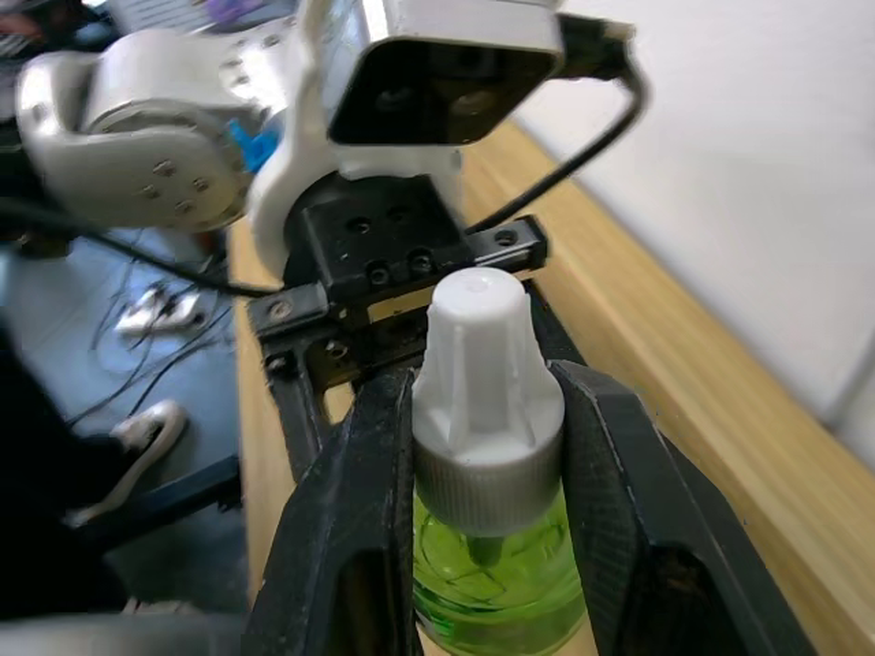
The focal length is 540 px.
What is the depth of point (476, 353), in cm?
7.8
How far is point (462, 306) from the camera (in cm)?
7.8
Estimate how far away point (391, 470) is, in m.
0.067
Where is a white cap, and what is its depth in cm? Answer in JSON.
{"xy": [487, 397], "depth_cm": 8.0}
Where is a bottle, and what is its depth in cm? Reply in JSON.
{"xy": [496, 581], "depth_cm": 10.0}
